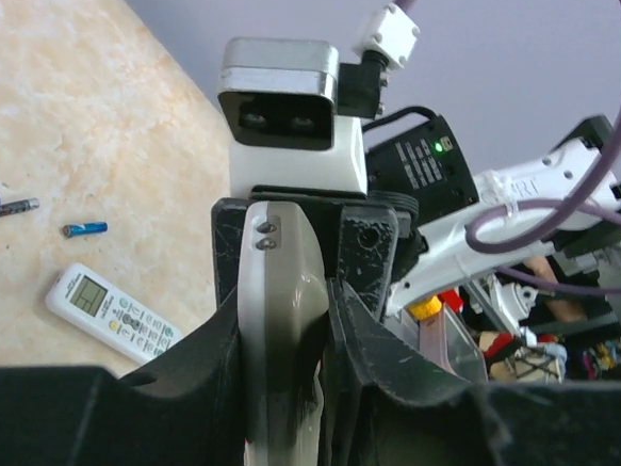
Teleop check — nudging the hand 20cm forward, would it still be short of the white remote at (x=84, y=300)? Write 1 for yes and 0 for no.
0
Which way to the white remote at (x=84, y=300) from the tool tip, left or right?
left
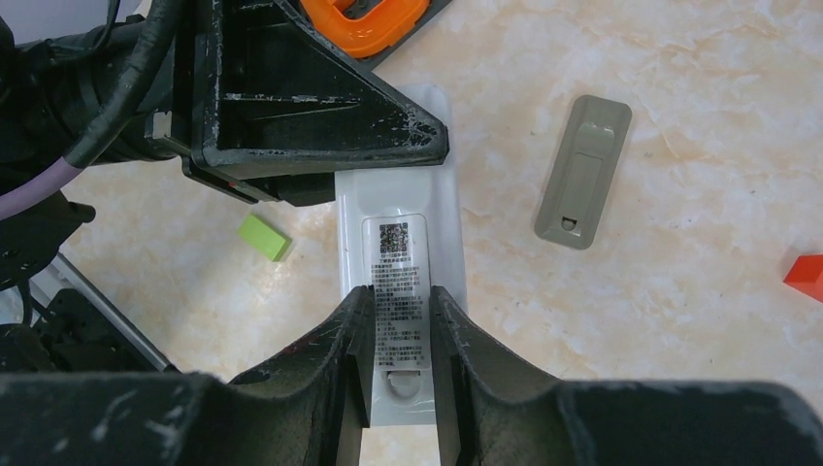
Teleop check — nudging the hand 7cm forward, would it still be short of the green block at (x=267, y=240)? Write 1 for yes and 0 for no.
1
Which way to the green block at (x=267, y=240) from the tool tip, left or right?
left
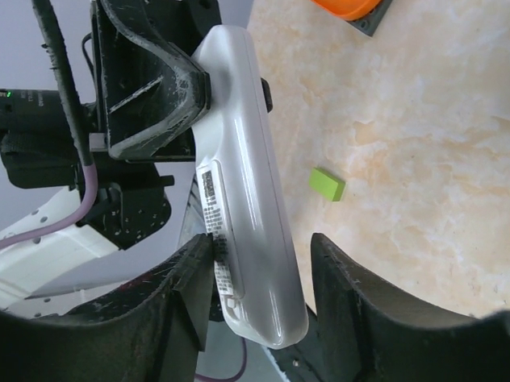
Teleop check — nudging the hand 10cm forward, would it still be short of the green block at (x=326, y=184)? Write 1 for yes and 0 for no.
1
Which way to the green block at (x=326, y=184) from the tool tip, left or right?
right
